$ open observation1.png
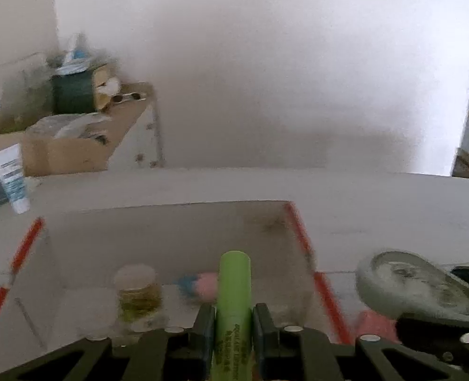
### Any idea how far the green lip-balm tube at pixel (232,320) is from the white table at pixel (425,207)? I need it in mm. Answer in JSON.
{"answer_mm": 553}

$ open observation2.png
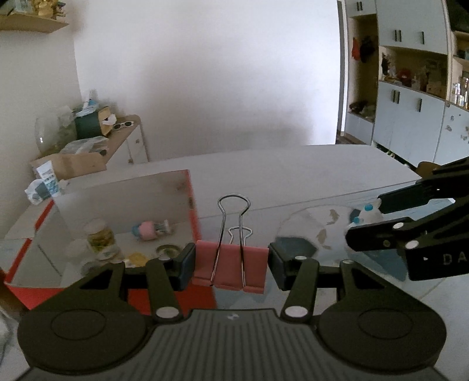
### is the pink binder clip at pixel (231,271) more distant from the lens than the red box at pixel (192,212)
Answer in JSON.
{"answer": false}

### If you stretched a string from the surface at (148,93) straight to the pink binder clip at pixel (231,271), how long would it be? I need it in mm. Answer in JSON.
{"answer_mm": 1213}

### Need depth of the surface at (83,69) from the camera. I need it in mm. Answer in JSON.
{"answer_mm": 892}

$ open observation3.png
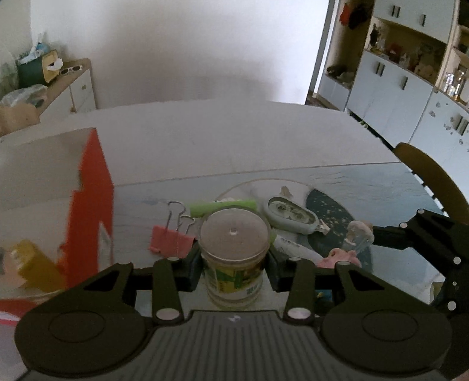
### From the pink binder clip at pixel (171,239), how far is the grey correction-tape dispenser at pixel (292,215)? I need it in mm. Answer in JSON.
{"answer_mm": 158}

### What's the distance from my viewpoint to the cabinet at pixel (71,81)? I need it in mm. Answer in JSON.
{"answer_mm": 649}

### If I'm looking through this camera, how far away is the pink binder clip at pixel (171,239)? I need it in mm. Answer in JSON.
{"answer_mm": 239}

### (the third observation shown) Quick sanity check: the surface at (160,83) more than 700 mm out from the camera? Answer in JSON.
{"answer": true}

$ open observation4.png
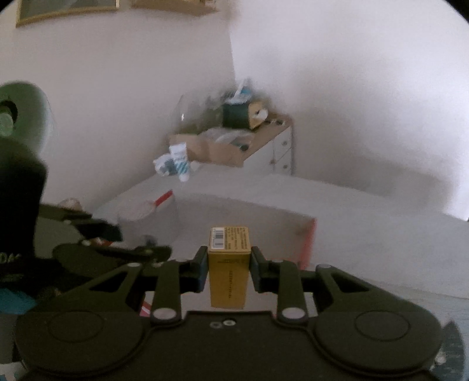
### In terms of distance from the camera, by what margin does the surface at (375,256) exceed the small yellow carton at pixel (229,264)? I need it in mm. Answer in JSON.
{"answer_mm": 214}

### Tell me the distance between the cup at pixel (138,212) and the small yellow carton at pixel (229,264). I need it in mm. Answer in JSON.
{"answer_mm": 111}

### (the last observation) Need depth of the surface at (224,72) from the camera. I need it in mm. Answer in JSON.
{"answer_mm": 1080}

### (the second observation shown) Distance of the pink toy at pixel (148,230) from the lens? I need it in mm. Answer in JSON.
{"answer_mm": 353}

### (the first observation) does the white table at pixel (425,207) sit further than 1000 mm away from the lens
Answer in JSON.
{"answer": false}

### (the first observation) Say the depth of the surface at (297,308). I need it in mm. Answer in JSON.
{"answer_mm": 329}

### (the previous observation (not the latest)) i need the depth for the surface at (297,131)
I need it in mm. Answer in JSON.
{"answer_mm": 488}

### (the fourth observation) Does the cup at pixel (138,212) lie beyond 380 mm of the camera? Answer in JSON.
{"answer": false}

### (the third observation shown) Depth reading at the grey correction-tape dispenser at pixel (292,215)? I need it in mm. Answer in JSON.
{"answer_mm": 291}

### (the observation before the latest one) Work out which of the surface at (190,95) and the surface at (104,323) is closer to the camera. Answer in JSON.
{"answer": "surface at (104,323)"}

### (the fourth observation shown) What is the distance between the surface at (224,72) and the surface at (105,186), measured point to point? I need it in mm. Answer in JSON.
{"answer_mm": 875}

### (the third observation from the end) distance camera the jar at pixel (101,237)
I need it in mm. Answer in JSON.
{"answer_mm": 275}

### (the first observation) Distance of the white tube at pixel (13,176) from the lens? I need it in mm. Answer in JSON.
{"answer_mm": 527}

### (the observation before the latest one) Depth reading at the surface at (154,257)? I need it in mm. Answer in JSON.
{"answer_mm": 240}

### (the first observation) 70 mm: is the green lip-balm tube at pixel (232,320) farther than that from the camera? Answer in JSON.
{"answer": true}

